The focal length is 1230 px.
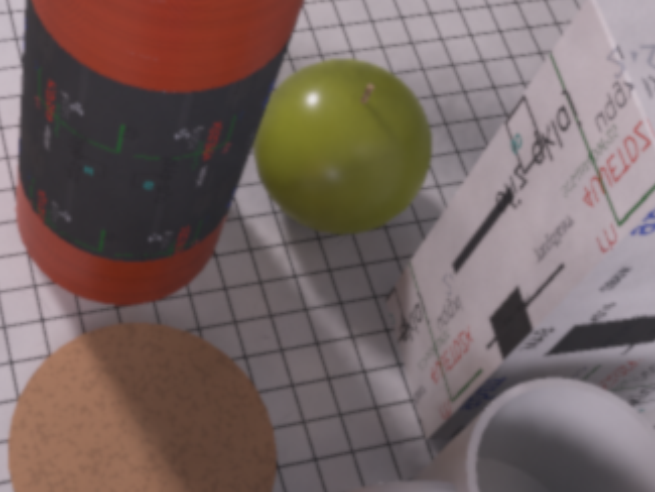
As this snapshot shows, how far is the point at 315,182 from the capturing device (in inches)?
19.18

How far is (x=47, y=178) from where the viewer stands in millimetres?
432

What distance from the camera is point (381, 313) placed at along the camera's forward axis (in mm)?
525

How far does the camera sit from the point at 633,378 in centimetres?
48.5

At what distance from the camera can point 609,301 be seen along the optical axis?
15.73 inches

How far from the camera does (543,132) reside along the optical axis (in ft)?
1.273

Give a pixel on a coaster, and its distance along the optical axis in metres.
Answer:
[142, 454], 0.467 metres

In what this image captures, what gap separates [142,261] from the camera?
1.521ft

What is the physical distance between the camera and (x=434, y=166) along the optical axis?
1.858ft
